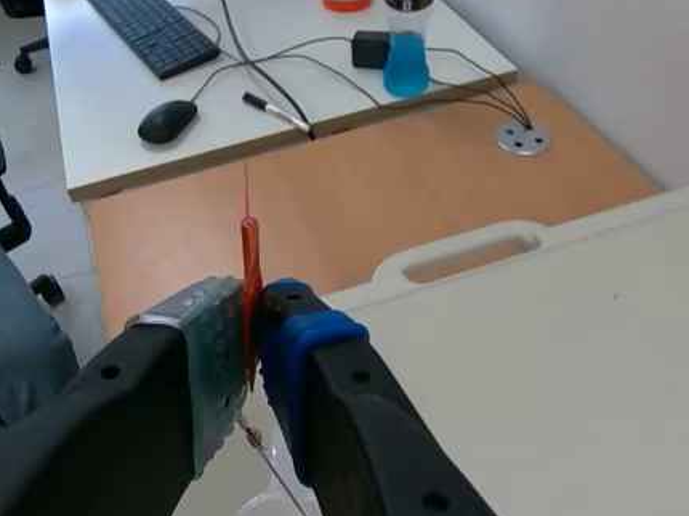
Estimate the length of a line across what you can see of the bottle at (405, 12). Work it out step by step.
Physical size ≈ 5.5 cm
Opposite edges: (390, 12), (430, 12)
Size in pixels = 430 - 390 = 40 px
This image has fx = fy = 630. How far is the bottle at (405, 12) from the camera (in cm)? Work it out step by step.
Distance = focal length · physical size / size in pixels = 630 · 5.5 / 40 = 86.6 cm
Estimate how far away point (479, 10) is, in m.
1.053
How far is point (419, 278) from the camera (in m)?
0.452
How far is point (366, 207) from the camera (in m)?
0.801
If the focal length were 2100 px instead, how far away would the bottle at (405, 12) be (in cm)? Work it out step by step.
Distance = focal length · physical size / size in pixels = 2100 · 5.5 / 40 = 288.8 cm
